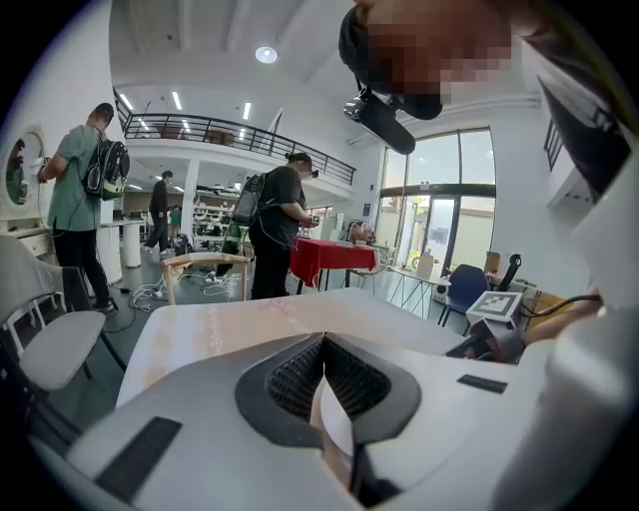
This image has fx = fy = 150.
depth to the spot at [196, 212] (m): 3.1
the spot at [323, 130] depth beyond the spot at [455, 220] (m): 1.5
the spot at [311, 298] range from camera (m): 0.4
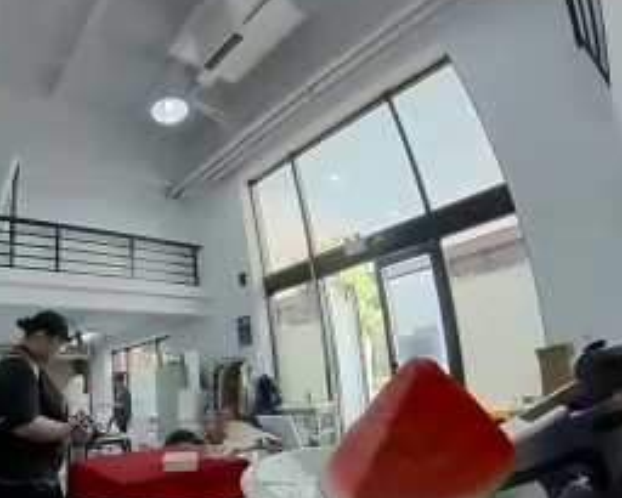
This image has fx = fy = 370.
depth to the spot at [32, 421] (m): 1.1
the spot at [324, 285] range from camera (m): 5.3
